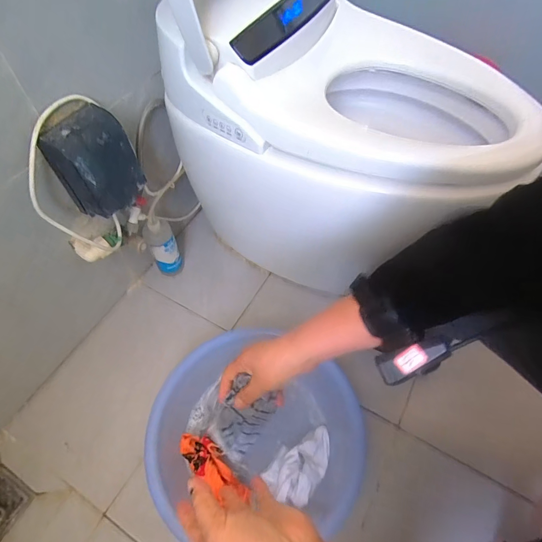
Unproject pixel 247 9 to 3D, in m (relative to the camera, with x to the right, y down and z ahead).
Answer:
(-0.050, -0.563, 0.772)

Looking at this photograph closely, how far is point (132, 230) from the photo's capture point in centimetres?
75.0

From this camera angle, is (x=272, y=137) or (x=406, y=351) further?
(x=272, y=137)

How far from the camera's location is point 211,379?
0.711 m

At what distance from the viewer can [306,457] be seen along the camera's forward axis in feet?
2.123

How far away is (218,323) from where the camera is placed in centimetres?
83.6

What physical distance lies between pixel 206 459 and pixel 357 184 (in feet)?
1.796

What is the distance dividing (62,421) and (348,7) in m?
0.990

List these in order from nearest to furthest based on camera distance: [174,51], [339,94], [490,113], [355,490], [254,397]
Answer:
[254,397] < [174,51] < [490,113] < [355,490] < [339,94]

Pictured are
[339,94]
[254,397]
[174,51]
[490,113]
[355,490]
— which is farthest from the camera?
[339,94]

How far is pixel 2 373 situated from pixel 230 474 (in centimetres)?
46.0

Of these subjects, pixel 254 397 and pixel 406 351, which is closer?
pixel 406 351

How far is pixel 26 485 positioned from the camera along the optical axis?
0.670 meters

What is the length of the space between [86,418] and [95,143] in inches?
21.18

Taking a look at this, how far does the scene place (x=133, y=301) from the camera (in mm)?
864

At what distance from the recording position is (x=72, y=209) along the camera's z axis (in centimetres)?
63.2

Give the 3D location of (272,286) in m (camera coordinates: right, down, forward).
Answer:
(0.003, 0.038, 0.873)

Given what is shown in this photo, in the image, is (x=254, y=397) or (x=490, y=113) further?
(x=490, y=113)

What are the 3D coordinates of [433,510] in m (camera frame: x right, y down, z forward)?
(0.293, 0.432, 0.645)

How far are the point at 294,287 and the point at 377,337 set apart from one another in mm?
516

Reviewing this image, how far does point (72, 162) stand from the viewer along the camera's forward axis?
53.0 cm

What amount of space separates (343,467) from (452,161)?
0.579 metres

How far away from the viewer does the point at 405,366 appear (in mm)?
352
